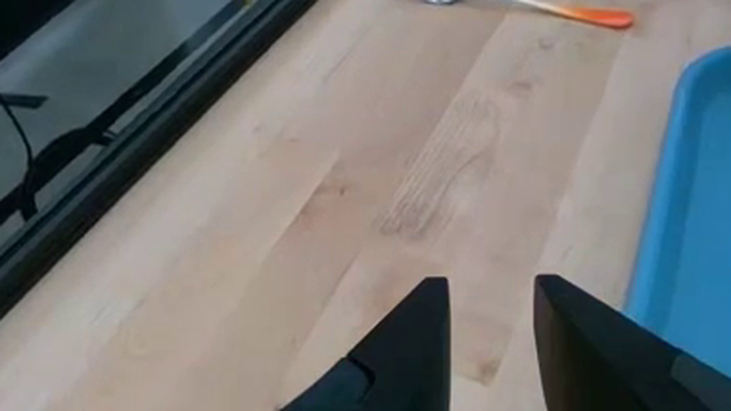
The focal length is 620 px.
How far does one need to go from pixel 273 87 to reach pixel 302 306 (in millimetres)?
192

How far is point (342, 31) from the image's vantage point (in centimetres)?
49.9

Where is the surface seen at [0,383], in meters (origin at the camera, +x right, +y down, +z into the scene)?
(-0.182, 0.089, 0.333)

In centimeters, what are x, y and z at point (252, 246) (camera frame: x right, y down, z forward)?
(-6.4, 2.3, 36.7)

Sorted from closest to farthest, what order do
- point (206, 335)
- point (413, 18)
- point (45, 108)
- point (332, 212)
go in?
1. point (206, 335)
2. point (332, 212)
3. point (413, 18)
4. point (45, 108)

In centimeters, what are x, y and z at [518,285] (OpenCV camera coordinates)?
(8.2, 4.2, 32.4)

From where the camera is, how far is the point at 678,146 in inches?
13.52

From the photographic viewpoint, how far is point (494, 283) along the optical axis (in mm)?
327

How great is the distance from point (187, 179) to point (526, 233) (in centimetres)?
21.7

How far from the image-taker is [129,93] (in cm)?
208.6

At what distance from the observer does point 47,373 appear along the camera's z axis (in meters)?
0.332

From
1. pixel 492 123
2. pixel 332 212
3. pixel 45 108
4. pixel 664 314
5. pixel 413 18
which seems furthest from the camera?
pixel 45 108

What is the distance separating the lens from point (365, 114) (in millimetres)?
430

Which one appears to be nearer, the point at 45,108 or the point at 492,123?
the point at 492,123

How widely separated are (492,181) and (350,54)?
170 mm

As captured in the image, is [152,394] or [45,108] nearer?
[152,394]

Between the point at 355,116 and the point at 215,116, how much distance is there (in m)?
0.100

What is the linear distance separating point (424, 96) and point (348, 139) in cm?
6.5

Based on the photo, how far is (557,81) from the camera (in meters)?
0.427

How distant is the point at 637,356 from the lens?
7.2cm

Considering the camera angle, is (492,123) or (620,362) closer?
(620,362)

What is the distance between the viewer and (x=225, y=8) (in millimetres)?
2377

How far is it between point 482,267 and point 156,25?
228.6cm
